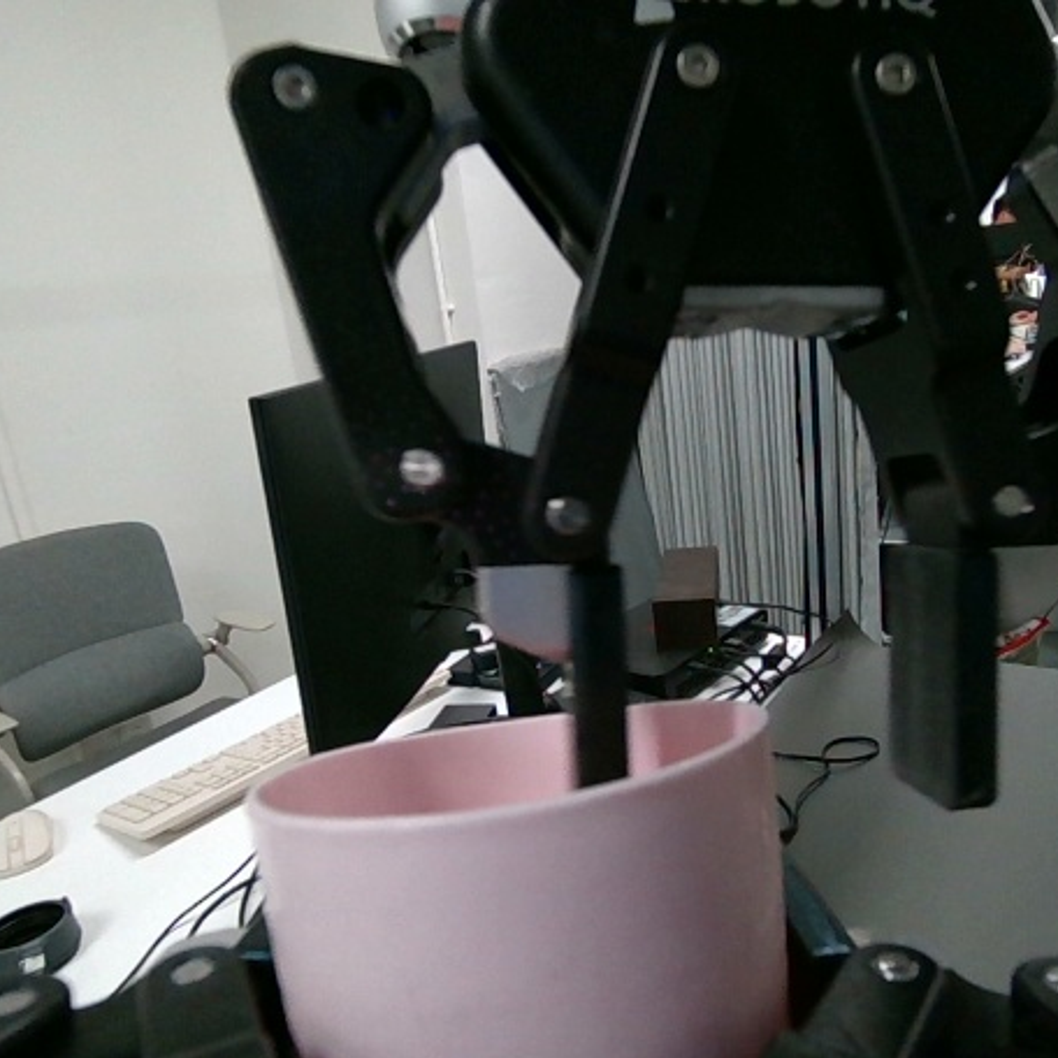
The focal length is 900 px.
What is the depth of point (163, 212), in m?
2.225
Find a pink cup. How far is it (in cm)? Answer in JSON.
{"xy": [504, 940], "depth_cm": 9.3}
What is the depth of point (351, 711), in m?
0.781
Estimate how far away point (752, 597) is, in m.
1.365
